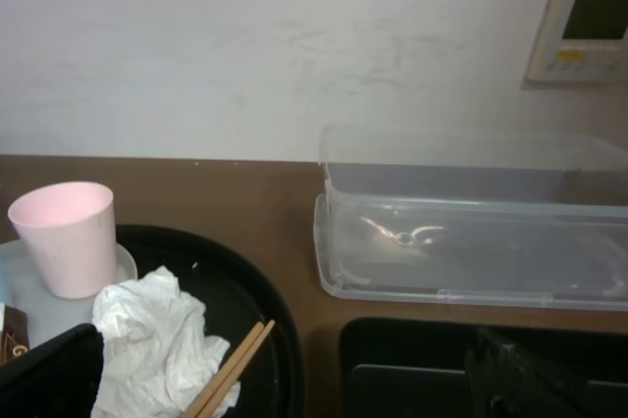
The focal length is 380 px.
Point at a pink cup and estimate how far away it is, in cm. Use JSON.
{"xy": [78, 240], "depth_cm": 29.5}
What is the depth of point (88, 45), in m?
0.552
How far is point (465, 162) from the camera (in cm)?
46.3
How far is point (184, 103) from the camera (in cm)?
59.0
